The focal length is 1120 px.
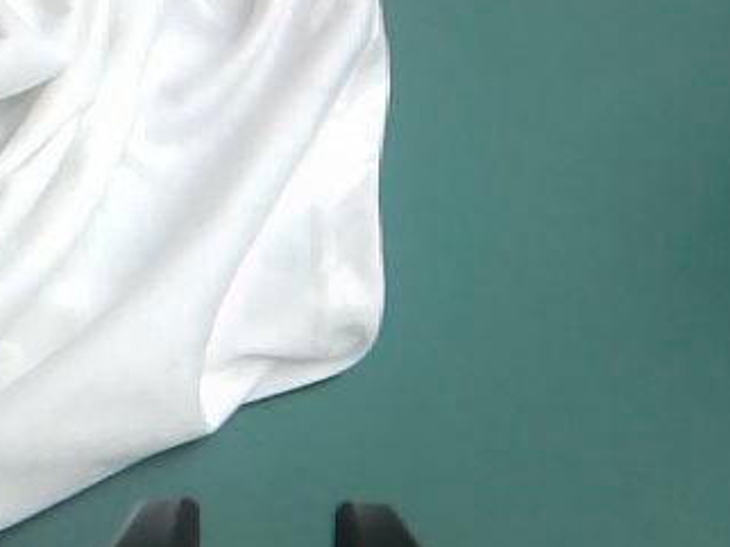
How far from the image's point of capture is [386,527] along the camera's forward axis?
10.9cm

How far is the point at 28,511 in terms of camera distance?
0.30 meters

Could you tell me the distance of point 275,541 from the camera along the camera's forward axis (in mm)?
331

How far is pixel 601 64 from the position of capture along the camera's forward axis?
43.7 cm

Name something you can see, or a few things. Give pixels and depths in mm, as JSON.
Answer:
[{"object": "T-shirt", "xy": [30, 248], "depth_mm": 330}]

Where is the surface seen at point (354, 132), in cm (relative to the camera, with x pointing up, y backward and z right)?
(4.8, -38.5, -0.4)

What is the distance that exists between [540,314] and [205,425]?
12.8cm

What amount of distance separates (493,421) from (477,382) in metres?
0.01

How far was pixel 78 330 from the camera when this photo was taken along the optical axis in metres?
0.33

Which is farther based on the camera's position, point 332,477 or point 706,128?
point 706,128

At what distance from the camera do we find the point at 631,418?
15.34 inches

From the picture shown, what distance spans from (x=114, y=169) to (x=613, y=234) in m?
0.18

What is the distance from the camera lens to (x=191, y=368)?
0.33 meters

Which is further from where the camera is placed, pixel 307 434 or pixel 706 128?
pixel 706 128

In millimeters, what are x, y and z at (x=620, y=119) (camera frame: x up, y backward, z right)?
(57, -432, 94)

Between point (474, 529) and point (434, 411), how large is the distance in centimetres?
3.9

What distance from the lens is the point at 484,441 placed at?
367mm
